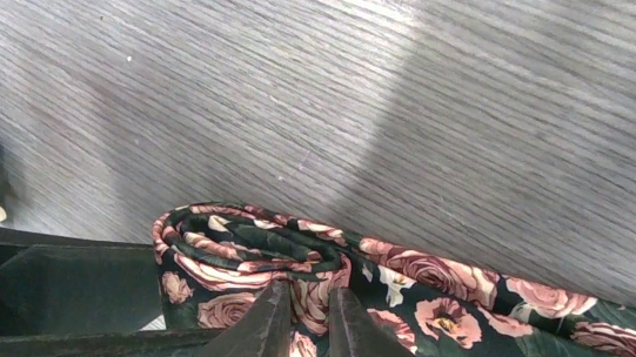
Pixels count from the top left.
* **sideways offset of the small coil seen at 239,241 from fingertips (millimeters):** 21 left
* **TCP to the small coil seen at 239,241 along tool axis (millimeters):** 16
